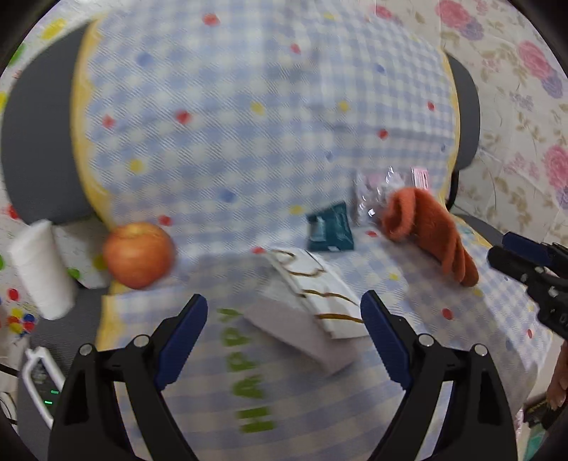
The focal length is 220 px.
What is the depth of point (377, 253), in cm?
24.2
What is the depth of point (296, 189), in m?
0.260
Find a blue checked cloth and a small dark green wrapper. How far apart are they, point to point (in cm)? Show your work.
Blue checked cloth: pixel (249, 106), depth ≈ 18.0 cm
Small dark green wrapper: pixel (330, 229), depth ≈ 26.4 cm
Difference in the image plane ≈ 14.6 cm
Depth difference = 26.4 - 18.0 = 8.4 cm
Straight-line distance = √(difference in the image plane² + depth difference²) = √(14.6² + 8.4²) = 16.8 cm
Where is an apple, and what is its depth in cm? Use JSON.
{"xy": [138, 254], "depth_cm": 18.3}
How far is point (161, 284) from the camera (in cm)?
20.9
